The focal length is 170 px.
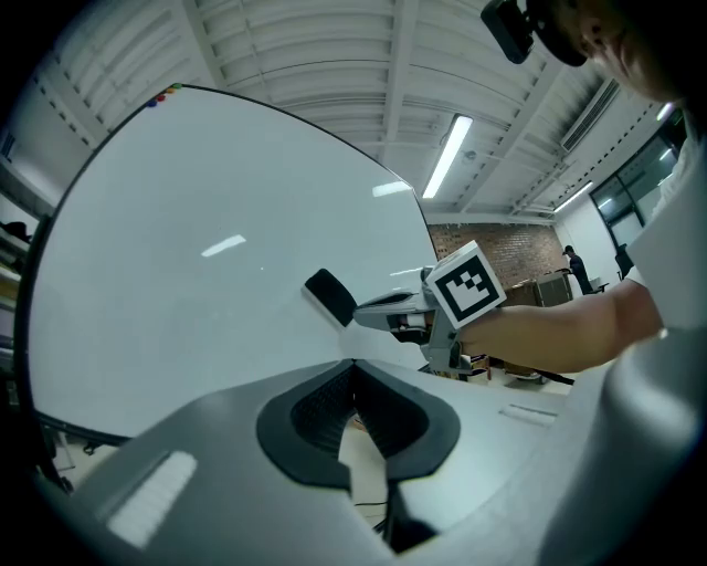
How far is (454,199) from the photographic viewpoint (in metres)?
2.979

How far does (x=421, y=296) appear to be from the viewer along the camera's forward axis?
0.208 metres

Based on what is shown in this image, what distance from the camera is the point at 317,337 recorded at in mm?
295

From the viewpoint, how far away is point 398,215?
0.670 m

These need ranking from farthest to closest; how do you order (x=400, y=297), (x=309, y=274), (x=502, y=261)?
(x=502, y=261), (x=309, y=274), (x=400, y=297)

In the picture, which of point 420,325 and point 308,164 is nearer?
point 420,325

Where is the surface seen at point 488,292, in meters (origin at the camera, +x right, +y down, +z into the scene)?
(0.141, 0.012, 0.147)

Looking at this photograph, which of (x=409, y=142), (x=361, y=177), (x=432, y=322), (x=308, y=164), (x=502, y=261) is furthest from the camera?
(x=502, y=261)

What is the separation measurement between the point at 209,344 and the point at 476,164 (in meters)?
3.623

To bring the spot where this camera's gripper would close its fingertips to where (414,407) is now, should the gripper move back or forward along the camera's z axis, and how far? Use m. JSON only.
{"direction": "back", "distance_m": 0.052}

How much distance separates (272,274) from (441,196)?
3652mm

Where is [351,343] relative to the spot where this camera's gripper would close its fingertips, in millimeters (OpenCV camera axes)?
(-13, 77, 227)

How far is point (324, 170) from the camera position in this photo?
18.10 inches

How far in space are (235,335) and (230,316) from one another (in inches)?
1.16

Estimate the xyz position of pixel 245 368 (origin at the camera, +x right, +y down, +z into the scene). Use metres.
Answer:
(-0.160, 0.130, 0.205)

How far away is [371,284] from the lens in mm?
431

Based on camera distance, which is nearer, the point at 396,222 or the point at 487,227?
the point at 396,222

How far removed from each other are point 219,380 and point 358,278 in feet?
1.119

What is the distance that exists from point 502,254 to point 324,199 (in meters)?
3.863

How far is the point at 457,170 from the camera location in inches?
90.03

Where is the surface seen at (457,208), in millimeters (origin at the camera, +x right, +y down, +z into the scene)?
(2243, -1571, 3097)

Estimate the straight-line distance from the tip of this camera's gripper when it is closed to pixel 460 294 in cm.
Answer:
12.1

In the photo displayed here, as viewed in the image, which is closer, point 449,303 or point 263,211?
point 449,303

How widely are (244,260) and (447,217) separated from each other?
12.257 ft

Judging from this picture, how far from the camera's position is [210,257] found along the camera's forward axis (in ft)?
0.711

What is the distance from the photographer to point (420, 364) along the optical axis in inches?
18.00

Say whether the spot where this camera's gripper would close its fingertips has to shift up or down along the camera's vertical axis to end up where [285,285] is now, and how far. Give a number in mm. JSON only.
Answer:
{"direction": "up", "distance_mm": 45}
